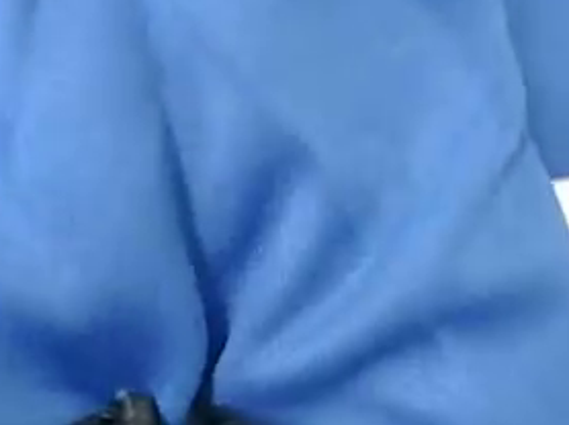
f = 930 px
[request] Let me know the depth of pixel <416, 301>. I need it in cm. Format: JSON
[reply] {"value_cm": 12.3}
[request] Find out if pixel <232, 329> is farther than 5 centimetres from the camera
Format: JSON
[reply] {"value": true}
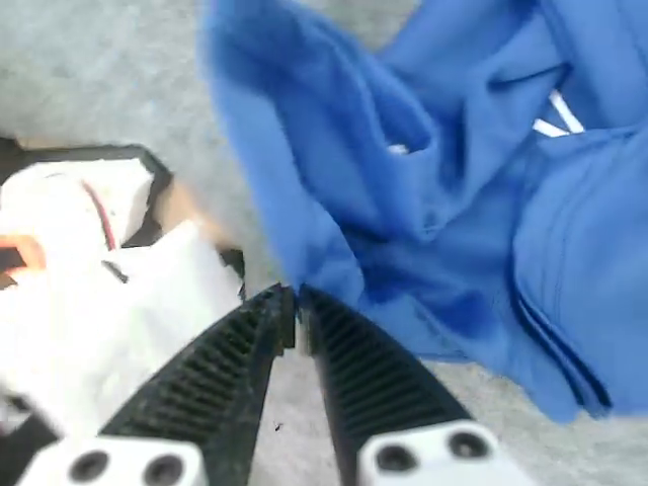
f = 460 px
[request] Let me know the depth of pixel <47, 219>. I need it in cm. Format: JSON
[reply] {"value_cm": 17.4}
[request] Find out if pixel <502, 357> is farther than 30 centimetres from the camera
Format: JSON
[reply] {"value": false}
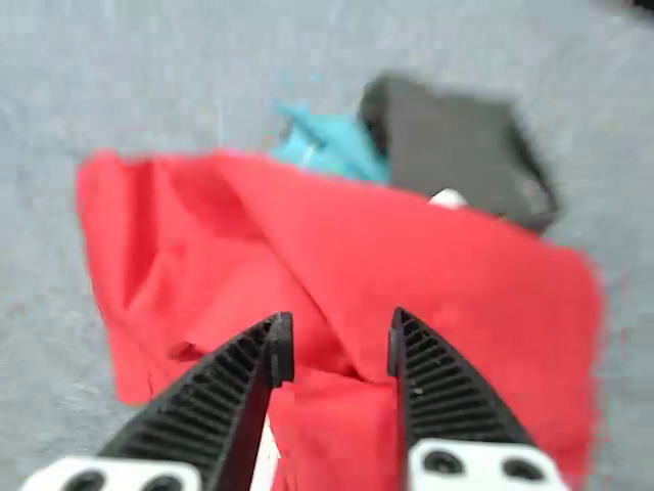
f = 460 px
[request] Let me know the depth of pixel <146, 384>. I need it in cm. Format: JSON
[reply] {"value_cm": 24.8}
[request] Find out if pixel <142, 471> is farther than 3 centimetres from the camera
Format: JSON
[reply] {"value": true}
